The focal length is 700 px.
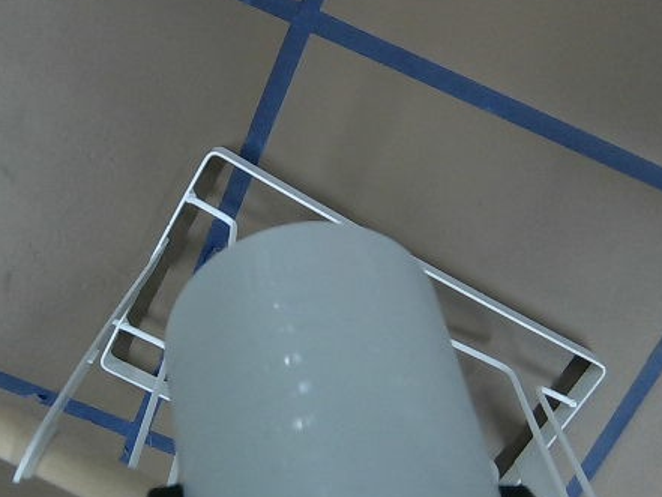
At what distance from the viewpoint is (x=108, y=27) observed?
0.319 metres

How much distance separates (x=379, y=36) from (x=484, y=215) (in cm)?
10.0

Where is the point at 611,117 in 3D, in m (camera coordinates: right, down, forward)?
(0.130, -0.061, 0.334)

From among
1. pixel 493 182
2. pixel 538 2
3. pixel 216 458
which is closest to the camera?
pixel 216 458

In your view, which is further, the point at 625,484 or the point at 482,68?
the point at 625,484

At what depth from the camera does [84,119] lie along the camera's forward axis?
332 mm

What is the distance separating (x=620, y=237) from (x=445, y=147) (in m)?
0.099

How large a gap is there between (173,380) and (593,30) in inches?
10.32

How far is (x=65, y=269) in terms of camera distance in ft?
1.166

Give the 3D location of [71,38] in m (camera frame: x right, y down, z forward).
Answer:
(-0.121, -0.098, 0.320)

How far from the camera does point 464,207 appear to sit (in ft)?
1.138

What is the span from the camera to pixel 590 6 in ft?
1.048

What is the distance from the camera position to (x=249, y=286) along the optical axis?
14.3 centimetres

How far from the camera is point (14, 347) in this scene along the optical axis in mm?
369

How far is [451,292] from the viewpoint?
1.182 ft

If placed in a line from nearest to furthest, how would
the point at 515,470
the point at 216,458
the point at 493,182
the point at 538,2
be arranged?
1. the point at 216,458
2. the point at 538,2
3. the point at 493,182
4. the point at 515,470

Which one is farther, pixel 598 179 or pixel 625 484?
pixel 625 484

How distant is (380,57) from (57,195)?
0.172m

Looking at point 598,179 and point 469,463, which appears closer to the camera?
point 469,463

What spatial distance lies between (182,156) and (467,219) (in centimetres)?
14.3

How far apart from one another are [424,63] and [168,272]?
16.1 centimetres

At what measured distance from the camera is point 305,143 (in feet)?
1.103

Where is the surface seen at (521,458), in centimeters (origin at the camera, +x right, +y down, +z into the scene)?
(10.4, 11.5, 38.6)
